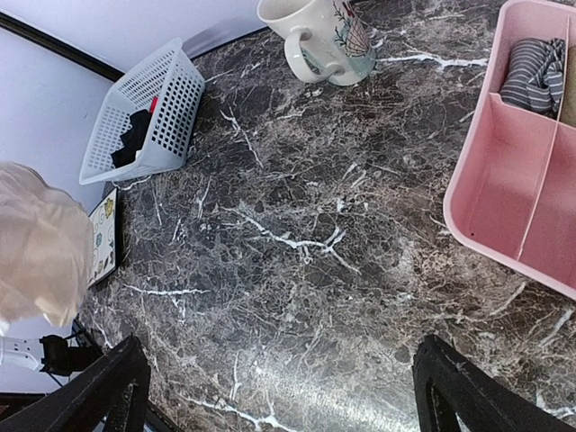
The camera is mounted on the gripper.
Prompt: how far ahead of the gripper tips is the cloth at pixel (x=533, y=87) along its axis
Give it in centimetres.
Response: Around 13.0 cm forward.

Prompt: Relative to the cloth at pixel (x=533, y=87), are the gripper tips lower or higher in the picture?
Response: In the picture, the gripper tips appear lower than the cloth at pixel (x=533, y=87).

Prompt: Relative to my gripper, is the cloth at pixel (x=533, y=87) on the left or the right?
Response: That's right.

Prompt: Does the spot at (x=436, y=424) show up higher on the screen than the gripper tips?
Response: No.

